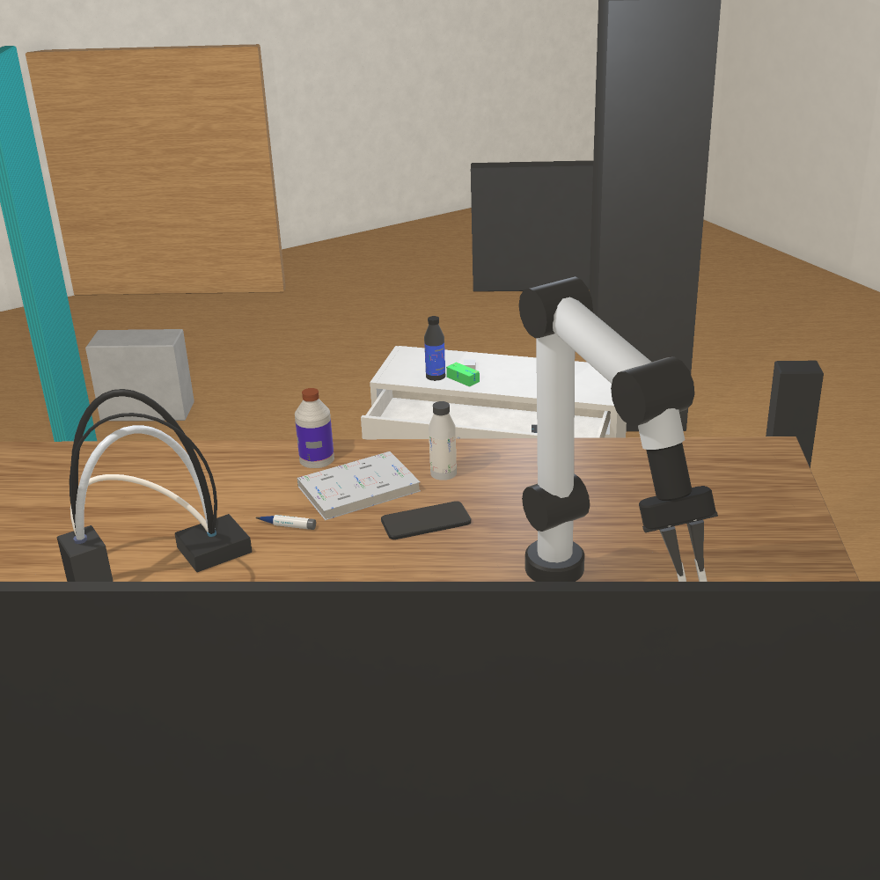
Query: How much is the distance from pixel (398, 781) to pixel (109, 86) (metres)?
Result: Approx. 3.63m.
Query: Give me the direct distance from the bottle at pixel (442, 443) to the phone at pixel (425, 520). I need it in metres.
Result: Approx. 0.16m.
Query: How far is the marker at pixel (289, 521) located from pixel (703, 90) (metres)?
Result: Approx. 1.92m.
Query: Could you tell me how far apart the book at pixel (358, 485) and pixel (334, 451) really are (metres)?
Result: Approx. 0.17m.
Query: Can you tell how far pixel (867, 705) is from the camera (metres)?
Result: Approx. 1.50m.
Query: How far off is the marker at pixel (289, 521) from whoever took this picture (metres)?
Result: Approx. 2.01m.
